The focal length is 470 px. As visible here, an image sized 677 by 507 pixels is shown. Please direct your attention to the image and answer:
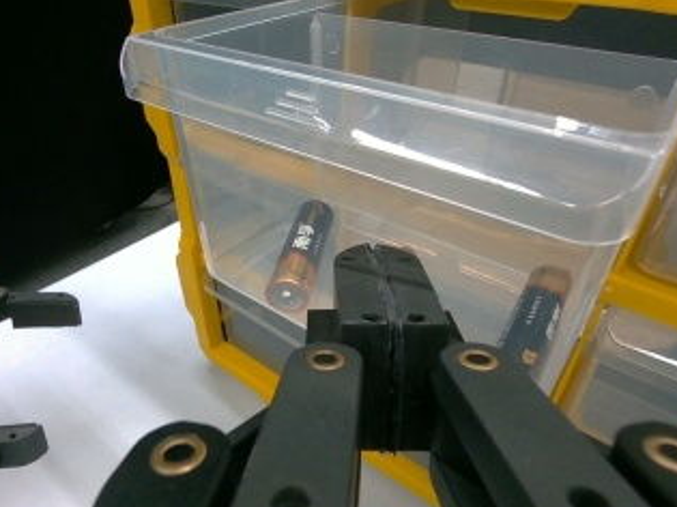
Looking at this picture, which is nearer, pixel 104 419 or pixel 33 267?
pixel 104 419

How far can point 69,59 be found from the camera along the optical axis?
108.2cm

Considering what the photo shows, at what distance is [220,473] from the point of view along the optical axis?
0.054 m

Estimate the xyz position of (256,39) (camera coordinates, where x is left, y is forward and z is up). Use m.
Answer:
(0.026, 0.150, 0.069)

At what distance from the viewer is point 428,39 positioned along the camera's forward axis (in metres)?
0.170

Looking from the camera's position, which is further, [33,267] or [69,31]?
[33,267]

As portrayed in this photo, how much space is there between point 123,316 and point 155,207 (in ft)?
3.823

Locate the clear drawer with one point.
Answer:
[394,136]

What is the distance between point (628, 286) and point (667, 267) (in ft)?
0.044

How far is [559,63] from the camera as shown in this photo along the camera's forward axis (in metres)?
0.151

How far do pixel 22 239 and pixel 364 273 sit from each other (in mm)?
1337

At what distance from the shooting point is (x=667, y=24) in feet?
0.445

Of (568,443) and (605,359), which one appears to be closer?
(568,443)

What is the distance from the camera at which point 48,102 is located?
108.2 centimetres

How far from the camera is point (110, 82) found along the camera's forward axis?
1182 millimetres

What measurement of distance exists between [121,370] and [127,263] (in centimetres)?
15.9

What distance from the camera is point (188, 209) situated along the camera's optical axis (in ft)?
1.029

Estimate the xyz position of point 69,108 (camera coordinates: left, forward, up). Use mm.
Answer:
(657, 1127, 355)
